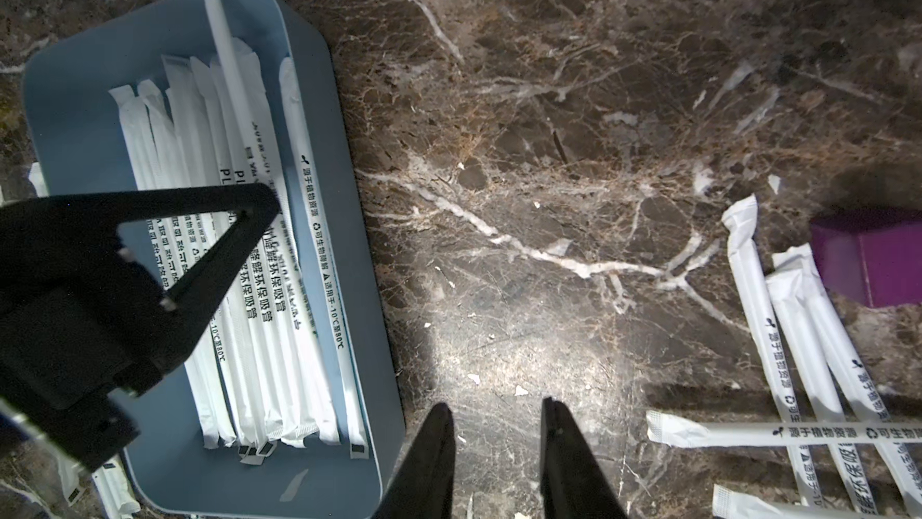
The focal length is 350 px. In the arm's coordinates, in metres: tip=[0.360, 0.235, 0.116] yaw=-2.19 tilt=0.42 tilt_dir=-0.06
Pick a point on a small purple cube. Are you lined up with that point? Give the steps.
Small purple cube: pixel (885, 251)
Where the gripper would land: (539, 291)
Offset right in the picture ~ 0.134 m
Offset up in the picture ~ 0.034 m
Picture right, in the arm's axes = (cos(yaw), sin(yaw)) = (cos(-2.19), sin(-2.19)) = (-0.580, -0.814)
Picture up, in the arm's axes = (-sin(yaw), cos(yaw)) = (0.814, -0.580)
Move = offset right * picture right + offset up * picture up = 0.134 * (-0.580, -0.814) + 0.034 * (0.814, -0.580) = (-0.050, -0.129) m
Target = tip + move = (0.360, 0.235) + (-0.050, -0.129) = (0.310, 0.106) m
Distance to move = sqrt((-0.050)**2 + (-0.129)**2) = 0.138 m
Lined up (within 0.02 m)? 0.138 >= 0.02, so no
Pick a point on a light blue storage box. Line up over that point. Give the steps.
Light blue storage box: pixel (192, 481)
Where the gripper would land: (539, 291)
Offset right in the picture ~ -0.231 m
Offset up in the picture ~ -0.135 m
Picture right, in the arm's axes = (cos(yaw), sin(yaw)) = (cos(-2.19), sin(-2.19)) = (-0.580, -0.814)
Picture up, in the arm's axes = (-sin(yaw), cos(yaw)) = (0.814, -0.580)
Move = offset right * picture right + offset up * picture up = -0.231 * (-0.580, -0.814) + (-0.135) * (0.814, -0.580) = (0.024, 0.266) m
Target = tip + move = (0.360, 0.235) + (0.024, 0.266) = (0.384, 0.501) m
Distance to move = sqrt(0.024**2 + 0.266**2) = 0.267 m
Lined up already (within 0.02 m)? 0.267 >= 0.02, so no
